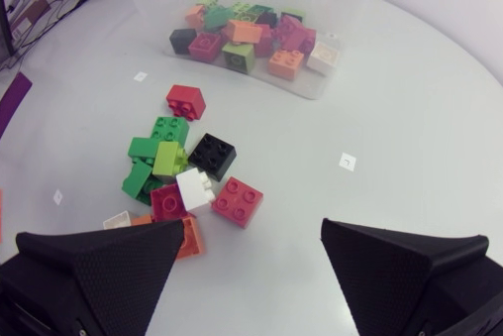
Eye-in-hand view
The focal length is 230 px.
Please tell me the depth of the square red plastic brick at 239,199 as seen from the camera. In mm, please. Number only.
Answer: 180
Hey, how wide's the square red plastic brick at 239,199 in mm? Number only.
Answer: 32
